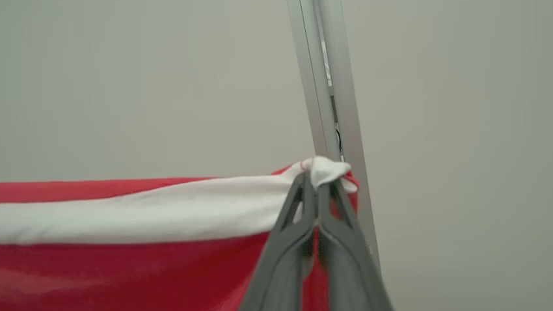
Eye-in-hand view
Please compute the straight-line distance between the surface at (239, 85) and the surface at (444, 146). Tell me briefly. Close to 31.8 cm.
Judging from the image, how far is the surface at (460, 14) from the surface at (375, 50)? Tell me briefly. ~11.4 cm
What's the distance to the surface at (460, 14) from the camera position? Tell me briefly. Estimated at 37.9 cm.
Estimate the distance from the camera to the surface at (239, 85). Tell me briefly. Approximately 50.6 cm.
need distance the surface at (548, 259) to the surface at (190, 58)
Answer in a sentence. That's roughly 59.9 cm.
